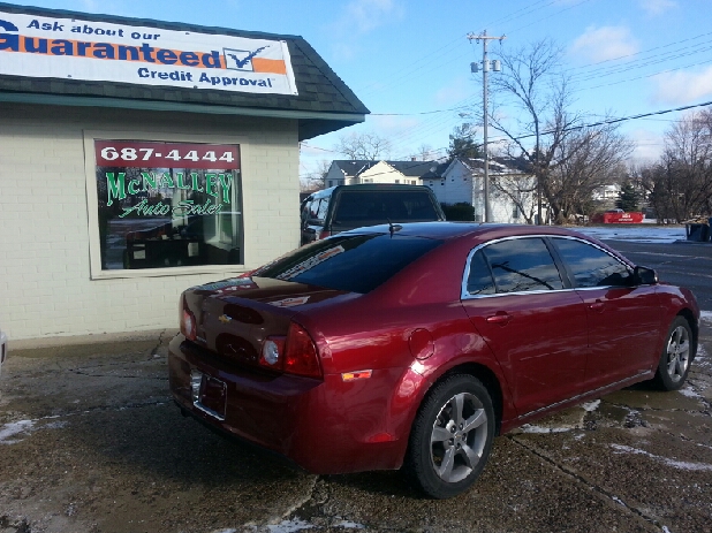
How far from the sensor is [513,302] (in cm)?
403

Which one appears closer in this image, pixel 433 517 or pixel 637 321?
pixel 433 517

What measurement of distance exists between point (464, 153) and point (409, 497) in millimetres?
64759

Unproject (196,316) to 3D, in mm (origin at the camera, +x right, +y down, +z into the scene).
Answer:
(-977, 303, 3968)

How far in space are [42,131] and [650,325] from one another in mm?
6690

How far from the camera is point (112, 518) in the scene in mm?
3480

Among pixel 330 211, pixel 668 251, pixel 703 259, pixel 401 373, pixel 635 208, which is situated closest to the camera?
pixel 401 373

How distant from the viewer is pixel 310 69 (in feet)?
27.5

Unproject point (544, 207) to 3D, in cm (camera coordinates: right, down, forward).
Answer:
(1360, -424, 4668)

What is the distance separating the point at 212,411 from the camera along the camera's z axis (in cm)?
363

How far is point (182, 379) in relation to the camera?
3935 mm

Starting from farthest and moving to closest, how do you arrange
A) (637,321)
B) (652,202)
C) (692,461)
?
(652,202) > (637,321) > (692,461)

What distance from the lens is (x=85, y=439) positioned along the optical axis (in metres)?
4.60

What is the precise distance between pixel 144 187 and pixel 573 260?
5.46 metres

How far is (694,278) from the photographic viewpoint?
14311 millimetres

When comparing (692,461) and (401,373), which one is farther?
(692,461)

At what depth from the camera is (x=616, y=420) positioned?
4.94m

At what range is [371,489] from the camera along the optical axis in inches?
149

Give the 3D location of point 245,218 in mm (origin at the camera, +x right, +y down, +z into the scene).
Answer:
(-1450, -638, 8540)

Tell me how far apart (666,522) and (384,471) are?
5.19 ft

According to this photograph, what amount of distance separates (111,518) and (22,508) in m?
0.55

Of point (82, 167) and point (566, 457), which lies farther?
point (82, 167)

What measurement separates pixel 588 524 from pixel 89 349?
5.67m
